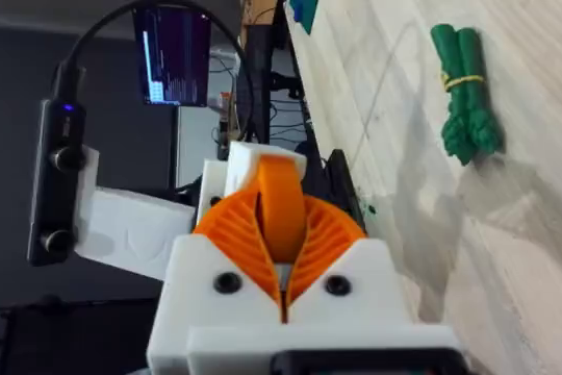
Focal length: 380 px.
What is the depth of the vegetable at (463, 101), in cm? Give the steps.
True span ~ 9.9 cm
Opposite edges: (446, 24), (477, 158)
Span in pixels = sqrt((477 - 446)**2 + (158 - 24)**2) = 138 px
Depth = focal length * true span / span in pixels = 380 * 9.9 / 138 = 27.3 cm
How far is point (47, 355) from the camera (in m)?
1.296
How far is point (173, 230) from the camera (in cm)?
28.5
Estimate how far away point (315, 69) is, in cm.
61.5
